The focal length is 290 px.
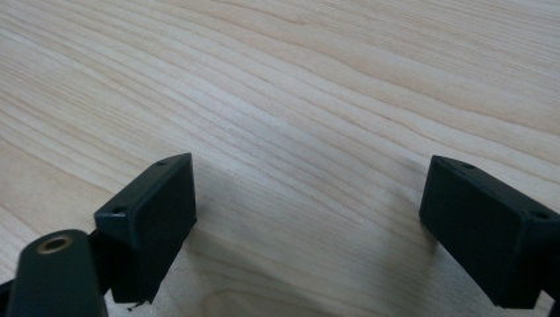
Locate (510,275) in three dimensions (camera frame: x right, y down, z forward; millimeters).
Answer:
(47, 24, 57)

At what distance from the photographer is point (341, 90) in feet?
0.422

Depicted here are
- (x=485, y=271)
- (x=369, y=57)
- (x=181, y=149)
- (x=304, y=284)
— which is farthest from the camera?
(x=369, y=57)

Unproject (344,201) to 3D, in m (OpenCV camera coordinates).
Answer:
(0.024, 0.016, 0.105)

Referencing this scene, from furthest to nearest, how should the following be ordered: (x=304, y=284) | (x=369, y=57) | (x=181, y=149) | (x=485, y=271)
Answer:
(x=369, y=57) > (x=181, y=149) > (x=304, y=284) > (x=485, y=271)

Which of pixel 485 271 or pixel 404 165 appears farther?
pixel 404 165

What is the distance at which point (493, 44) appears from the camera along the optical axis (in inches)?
5.60

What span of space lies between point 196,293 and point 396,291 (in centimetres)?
6.4

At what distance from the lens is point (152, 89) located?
12.9 cm

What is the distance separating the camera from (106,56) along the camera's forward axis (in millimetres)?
139

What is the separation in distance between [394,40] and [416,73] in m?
0.023

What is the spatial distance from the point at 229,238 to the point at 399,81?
0.101 meters

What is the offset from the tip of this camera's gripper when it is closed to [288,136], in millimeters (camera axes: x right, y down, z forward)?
(-5, -15, 5)

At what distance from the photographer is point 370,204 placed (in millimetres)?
105

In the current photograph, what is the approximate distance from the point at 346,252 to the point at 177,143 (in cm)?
7.7

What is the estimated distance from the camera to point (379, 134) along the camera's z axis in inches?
4.65

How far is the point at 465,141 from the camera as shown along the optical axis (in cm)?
11.6

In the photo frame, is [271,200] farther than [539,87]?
No

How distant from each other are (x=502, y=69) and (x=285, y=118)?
0.349 ft

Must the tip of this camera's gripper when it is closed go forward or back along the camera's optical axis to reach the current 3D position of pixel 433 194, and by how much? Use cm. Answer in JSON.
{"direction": "back", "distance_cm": 3.1}

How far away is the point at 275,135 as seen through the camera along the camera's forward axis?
118 mm

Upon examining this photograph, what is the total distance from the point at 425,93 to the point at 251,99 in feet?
0.256

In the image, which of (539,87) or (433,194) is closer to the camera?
(433,194)

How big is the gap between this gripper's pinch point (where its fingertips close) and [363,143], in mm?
28

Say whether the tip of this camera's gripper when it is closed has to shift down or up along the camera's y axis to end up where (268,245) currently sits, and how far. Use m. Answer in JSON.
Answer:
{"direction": "down", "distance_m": 0.023}

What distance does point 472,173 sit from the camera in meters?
0.071

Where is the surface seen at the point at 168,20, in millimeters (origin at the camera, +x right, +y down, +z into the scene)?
(-59, -73, 150)
